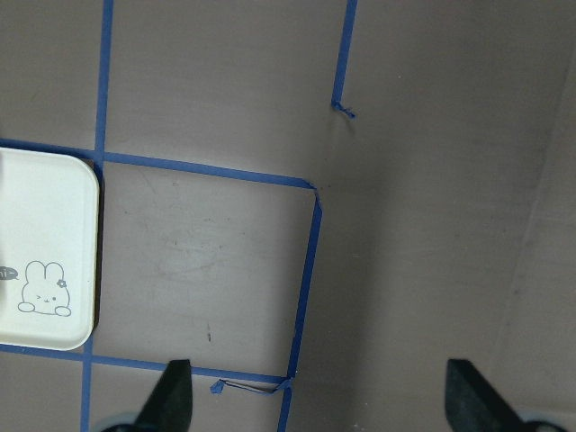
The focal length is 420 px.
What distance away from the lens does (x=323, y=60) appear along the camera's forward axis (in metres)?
0.430

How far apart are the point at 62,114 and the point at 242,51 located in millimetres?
199

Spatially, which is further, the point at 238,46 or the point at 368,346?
the point at 368,346

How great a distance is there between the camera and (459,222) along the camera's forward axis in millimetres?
468

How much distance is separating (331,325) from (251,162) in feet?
0.690

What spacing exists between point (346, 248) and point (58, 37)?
0.373 metres

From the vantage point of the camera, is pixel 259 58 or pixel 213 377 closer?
pixel 259 58

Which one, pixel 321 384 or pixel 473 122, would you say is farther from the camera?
pixel 321 384

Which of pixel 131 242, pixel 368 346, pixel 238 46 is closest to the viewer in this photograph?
pixel 238 46

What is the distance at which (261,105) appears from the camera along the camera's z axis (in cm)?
43.8

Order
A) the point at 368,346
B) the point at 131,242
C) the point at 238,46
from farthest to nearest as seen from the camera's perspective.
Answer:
the point at 368,346 > the point at 131,242 > the point at 238,46

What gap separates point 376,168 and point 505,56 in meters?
0.175

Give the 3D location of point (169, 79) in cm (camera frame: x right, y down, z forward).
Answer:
(-12.4, -14.2, 43.0)

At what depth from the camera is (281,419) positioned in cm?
51.2

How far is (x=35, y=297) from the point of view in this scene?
472 mm

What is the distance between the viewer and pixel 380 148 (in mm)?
449

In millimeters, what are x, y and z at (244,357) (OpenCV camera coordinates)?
(-54, 166, 495)

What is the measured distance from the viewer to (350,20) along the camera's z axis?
0.423m

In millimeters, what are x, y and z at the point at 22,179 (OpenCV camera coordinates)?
(-286, -41, 445)

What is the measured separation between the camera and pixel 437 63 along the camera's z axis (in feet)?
1.421

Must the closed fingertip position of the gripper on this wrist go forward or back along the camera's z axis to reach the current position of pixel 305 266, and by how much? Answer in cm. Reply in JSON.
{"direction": "forward", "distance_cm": 31.4}

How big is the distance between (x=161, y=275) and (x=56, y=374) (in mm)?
180

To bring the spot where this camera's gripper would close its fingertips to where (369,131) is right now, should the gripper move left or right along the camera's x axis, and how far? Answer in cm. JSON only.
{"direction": "right", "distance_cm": 7.2}

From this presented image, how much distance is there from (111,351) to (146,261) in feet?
0.393

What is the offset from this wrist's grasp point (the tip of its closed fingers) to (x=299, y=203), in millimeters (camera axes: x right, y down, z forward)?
(-2, -73, 299)

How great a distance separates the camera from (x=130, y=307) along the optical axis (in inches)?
18.86

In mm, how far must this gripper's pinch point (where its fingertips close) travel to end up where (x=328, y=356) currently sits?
355
